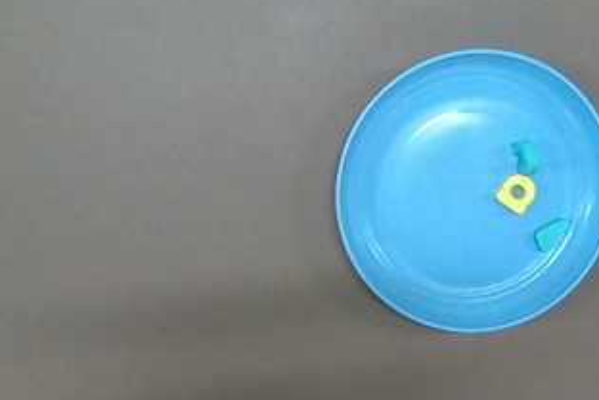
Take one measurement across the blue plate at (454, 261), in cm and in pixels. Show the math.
Real size ≈ 19.6 cm
Opposite edges: (476, 50), (476, 330)
Apparent size = 330 - 50 = 280 px
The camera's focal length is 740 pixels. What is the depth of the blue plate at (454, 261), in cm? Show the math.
Distance = focal length · real size / apparent size = 740 · 19.6 / 280 = 51.8 cm
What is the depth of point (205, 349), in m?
0.556
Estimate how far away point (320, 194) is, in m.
0.536
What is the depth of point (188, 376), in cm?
55.9
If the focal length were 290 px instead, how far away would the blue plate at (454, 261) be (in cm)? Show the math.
Distance = focal length · real size / apparent size = 290 · 19.6 / 280 = 20.3 cm
